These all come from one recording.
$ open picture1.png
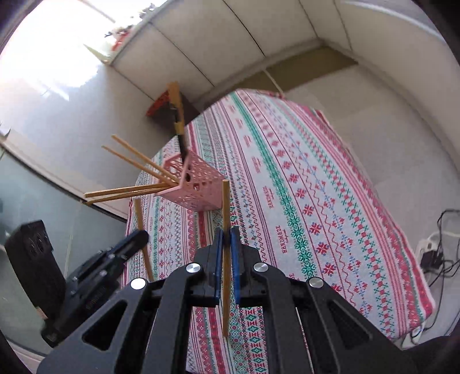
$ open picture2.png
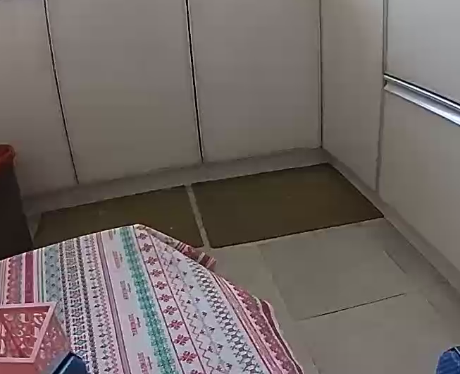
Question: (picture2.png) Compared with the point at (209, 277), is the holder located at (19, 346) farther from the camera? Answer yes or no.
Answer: No.

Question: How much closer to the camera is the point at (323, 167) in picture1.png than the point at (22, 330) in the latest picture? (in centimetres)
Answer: 15.6

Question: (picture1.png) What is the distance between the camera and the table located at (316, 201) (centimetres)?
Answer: 22.1

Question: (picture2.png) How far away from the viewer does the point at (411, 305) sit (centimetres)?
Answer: 83.8

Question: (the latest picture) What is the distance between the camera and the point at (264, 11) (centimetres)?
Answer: 122.4

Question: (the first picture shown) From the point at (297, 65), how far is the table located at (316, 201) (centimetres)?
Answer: 100.0

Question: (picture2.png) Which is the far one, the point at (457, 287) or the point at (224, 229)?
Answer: point at (224, 229)

